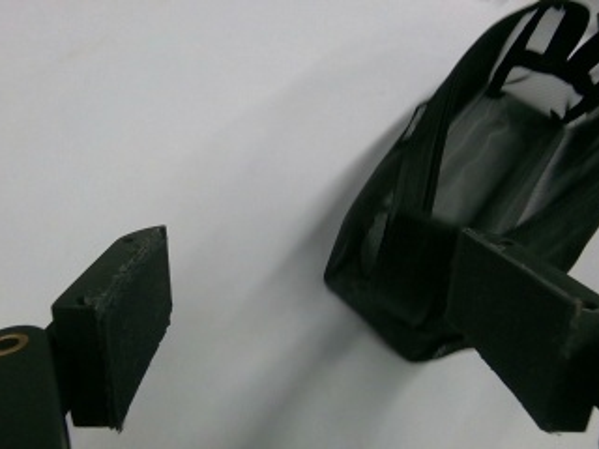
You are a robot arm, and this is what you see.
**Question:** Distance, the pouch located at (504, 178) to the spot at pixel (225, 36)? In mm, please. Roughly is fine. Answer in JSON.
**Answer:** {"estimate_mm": 197}

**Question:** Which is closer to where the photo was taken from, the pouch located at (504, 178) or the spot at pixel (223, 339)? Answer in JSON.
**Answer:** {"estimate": "spot at pixel (223, 339)"}

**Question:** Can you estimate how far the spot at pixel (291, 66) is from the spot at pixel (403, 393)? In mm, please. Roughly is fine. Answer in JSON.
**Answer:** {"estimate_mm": 203}

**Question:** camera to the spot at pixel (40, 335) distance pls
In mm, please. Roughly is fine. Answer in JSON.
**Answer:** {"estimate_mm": 64}

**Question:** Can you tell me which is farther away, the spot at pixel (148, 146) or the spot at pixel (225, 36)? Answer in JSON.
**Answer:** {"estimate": "spot at pixel (225, 36)"}

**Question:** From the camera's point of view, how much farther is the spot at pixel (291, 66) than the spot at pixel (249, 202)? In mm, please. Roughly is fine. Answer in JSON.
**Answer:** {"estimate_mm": 58}

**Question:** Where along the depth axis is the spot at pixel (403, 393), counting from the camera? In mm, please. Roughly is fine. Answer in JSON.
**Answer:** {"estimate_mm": 170}

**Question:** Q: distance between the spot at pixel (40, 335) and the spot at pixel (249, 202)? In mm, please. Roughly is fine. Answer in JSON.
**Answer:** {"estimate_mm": 145}

